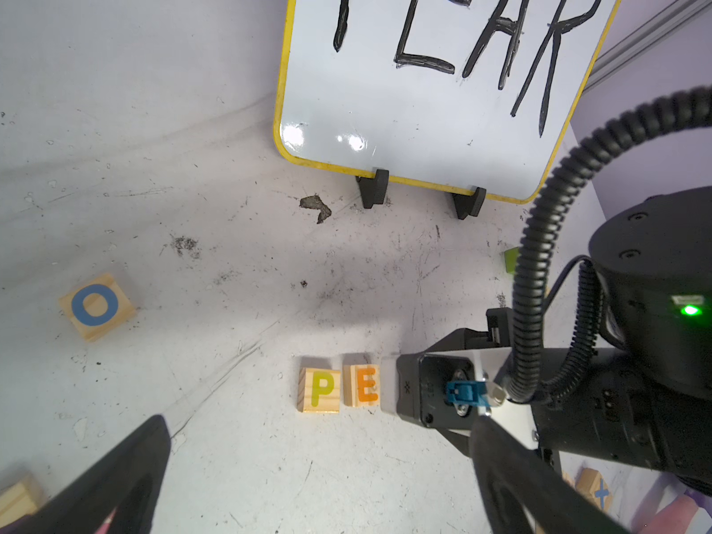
How far forward along the gripper's axis does the orange-lettered block at (x=362, y=377) sit relative to the gripper's fingertips in m?
0.118 m.
how far left-right is the orange-lettered block at (x=362, y=377) relative to the hand
(in m)
0.031 m right.
